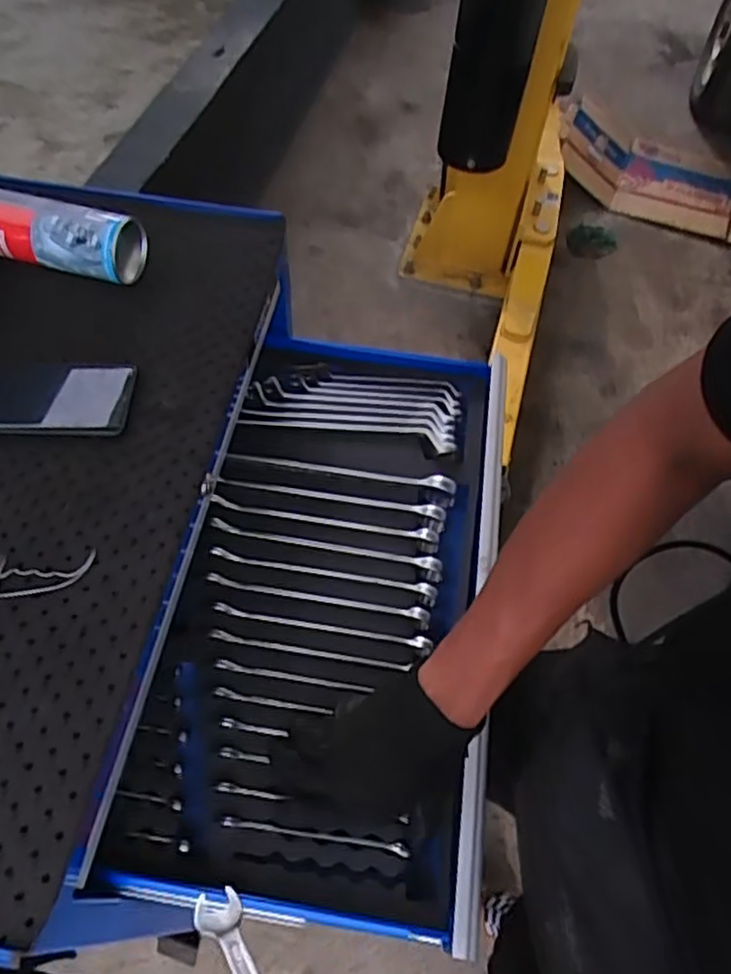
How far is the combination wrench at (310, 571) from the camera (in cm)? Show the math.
Edges: (209, 551), (436, 592)
Physical size across the line of sight ≈ 23.5 cm
Size in pixels = √((436 - 209)² + (592 - 551)²) = 231 px
Focal length ≈ 680 px
Depth = focal length × physical size / size in pixels = 680 × 23.5 / 231 = 69.2 cm
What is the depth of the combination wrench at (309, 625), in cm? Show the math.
Edges: (213, 605), (431, 646)
Physical size across the line of sight ≈ 21.6 cm
Size in pixels = √((431 - 213)² + (646 - 605)²) = 222 px
Depth = focal length × physical size / size in pixels = 680 × 21.6 / 222 = 66.2 cm
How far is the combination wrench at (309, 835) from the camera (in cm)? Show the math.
Edges: (222, 818), (409, 850)
Physical size across the line of sight ≈ 15.7 cm
Size in pixels = √((409 - 222)² + (850 - 818)²) = 190 px
Depth = focal length × physical size / size in pixels = 680 × 15.7 / 190 = 56.2 cm
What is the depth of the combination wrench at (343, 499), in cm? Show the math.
Edges: (219, 478), (445, 514)
Physical size across the line of sight ≈ 24.8 cm
Size in pixels = √((445 - 219)² + (514 - 478)²) = 229 px
Depth = focal length × physical size / size in pixels = 680 × 24.8 / 229 = 73.6 cm
